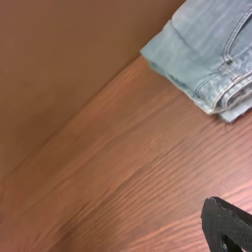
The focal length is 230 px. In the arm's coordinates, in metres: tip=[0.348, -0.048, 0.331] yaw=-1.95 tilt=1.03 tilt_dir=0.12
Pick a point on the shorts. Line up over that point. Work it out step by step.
Shorts: at (237, 48)
Where the gripper would land: (238, 222)
Gap right in the image ~ 0.066 m
Gap up in the image ~ 0.260 m
Image right, in the arm's axes = (cos(yaw), sin(yaw)) = (cos(-1.95), sin(-1.95)) = (-0.370, -0.929)
Image up, in the arm's axes = (-sin(yaw), cos(yaw)) = (0.929, -0.370)
Move = gap right * image right + gap up * image up = 0.066 * (-0.370, -0.929) + 0.260 * (0.929, -0.370) = (0.217, -0.158) m
New position = tip + move = (0.348, -0.048) + (0.217, -0.158) = (0.565, -0.206) m
Length of the move = sqrt(0.217**2 + (-0.158)**2) = 0.268 m
Lined up before the move (within 0.02 m)? 0.268 >= 0.02, so no
